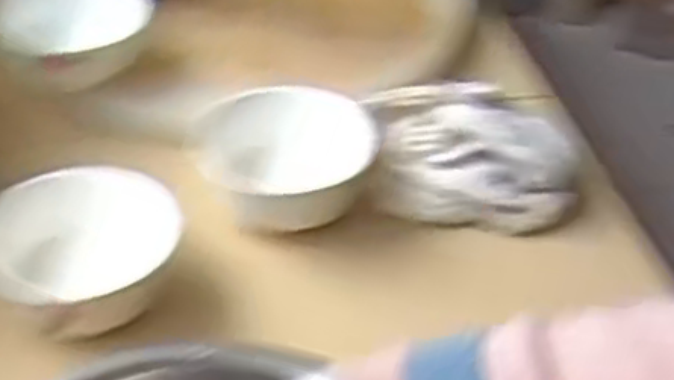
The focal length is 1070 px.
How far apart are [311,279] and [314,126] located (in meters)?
0.125

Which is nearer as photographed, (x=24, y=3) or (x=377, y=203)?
(x=377, y=203)

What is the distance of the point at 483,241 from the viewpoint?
0.828 meters

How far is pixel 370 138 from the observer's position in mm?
851

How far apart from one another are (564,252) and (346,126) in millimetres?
193

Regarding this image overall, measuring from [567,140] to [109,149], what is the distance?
37.5 cm

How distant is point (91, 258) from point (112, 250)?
0.59 inches

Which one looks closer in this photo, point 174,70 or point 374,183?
point 374,183

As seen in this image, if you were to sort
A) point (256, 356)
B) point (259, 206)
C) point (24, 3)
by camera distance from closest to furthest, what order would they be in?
point (256, 356) < point (259, 206) < point (24, 3)

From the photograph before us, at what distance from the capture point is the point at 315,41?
3.160 ft

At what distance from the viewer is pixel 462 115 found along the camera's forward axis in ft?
2.791

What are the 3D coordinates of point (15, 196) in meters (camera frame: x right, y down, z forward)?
(-0.222, 0.004, 0.733)

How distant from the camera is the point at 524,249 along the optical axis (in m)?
0.830

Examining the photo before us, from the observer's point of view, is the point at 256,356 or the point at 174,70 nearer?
the point at 256,356

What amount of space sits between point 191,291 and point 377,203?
0.524 ft

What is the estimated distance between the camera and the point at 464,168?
836 millimetres

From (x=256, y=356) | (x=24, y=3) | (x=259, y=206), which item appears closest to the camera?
(x=256, y=356)

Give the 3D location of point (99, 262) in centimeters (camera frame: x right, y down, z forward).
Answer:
(-15.9, 4.9, 71.4)

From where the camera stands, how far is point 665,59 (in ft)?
7.705

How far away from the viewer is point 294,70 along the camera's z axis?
3.192ft

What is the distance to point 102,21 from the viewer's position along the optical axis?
917mm

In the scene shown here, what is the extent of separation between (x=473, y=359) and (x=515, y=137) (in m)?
0.597

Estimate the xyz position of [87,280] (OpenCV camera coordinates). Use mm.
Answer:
(-162, 59, 692)
